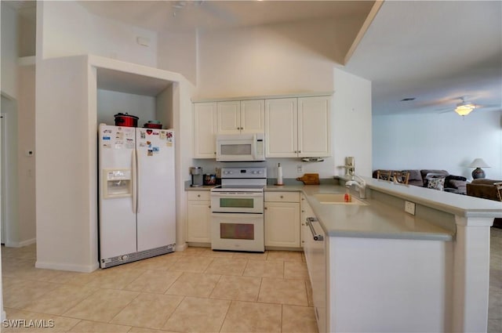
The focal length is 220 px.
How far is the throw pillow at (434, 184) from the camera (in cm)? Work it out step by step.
Edge pixels: (427, 184), (444, 184)
Real span ≈ 34.0 cm
Span in pixels = 444 − 427 = 17 px
Distance from the camera = focal length × real span / span in pixels = 220 × 34.0 / 17 = 440.0 cm
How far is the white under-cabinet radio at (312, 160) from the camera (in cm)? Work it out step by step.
Edge pixels: (301, 159), (324, 159)
Real span ≈ 37.3 cm
Span in pixels = 324 − 301 = 23 px
Distance from the camera = focal length × real span / span in pixels = 220 × 37.3 / 23 = 356.8 cm
